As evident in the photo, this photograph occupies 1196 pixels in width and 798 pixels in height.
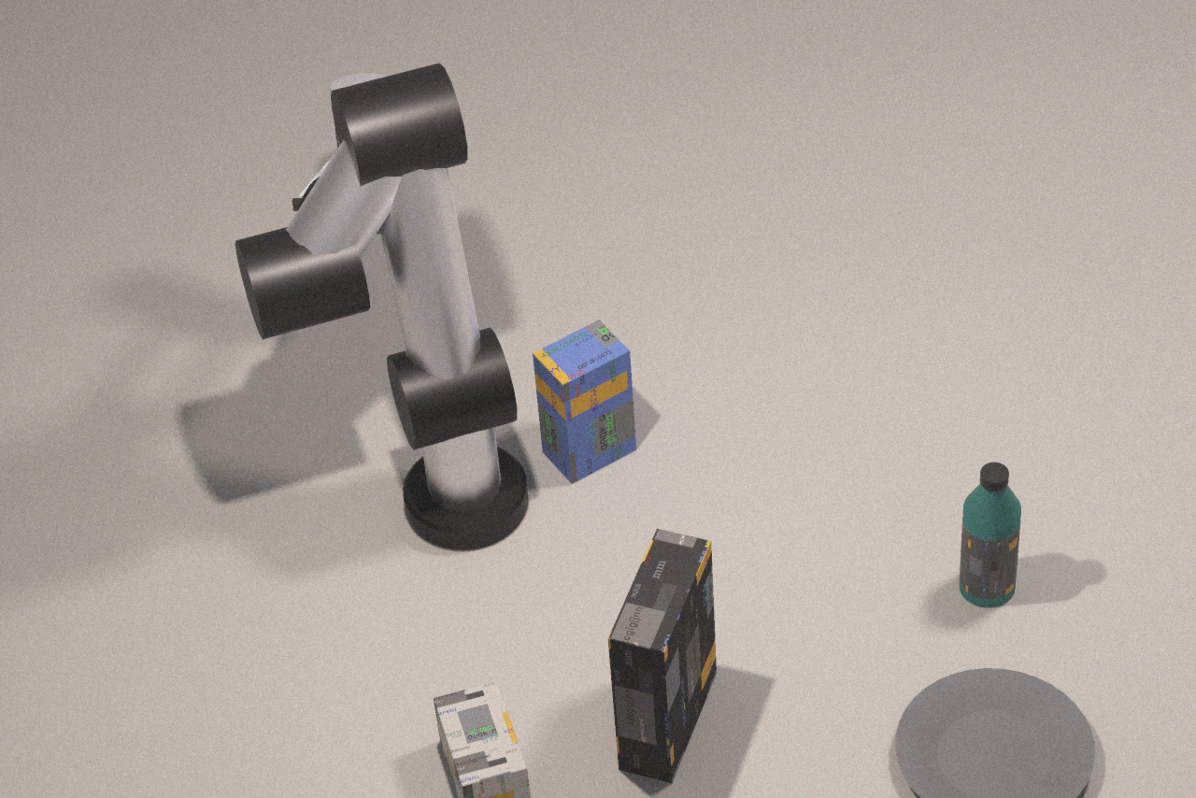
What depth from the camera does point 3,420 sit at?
3.38 m

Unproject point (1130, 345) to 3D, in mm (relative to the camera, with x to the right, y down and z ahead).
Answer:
(628, -63, 3366)

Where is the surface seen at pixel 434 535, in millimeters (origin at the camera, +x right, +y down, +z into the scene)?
(-182, 153, 3192)

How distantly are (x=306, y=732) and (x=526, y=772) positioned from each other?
275 millimetres

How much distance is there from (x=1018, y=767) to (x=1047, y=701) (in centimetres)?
8.6

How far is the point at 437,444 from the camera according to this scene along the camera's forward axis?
3.12 m

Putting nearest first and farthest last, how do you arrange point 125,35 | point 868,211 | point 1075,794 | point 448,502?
point 1075,794 → point 448,502 → point 868,211 → point 125,35

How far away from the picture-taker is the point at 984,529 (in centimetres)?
301.2

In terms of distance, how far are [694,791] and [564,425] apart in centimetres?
46.8

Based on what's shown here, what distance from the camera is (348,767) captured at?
3.00 m

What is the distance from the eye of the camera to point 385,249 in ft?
9.89

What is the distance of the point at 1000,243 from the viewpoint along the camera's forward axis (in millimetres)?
3499

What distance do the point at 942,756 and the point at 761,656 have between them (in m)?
0.23

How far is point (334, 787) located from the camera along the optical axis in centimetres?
298.4

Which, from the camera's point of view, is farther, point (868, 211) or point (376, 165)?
point (868, 211)

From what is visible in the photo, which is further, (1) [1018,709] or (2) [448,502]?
(2) [448,502]

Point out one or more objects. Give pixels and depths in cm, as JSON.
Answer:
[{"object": "bottle", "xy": [989, 539], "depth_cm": 302.1}]

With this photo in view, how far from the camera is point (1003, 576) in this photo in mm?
3067
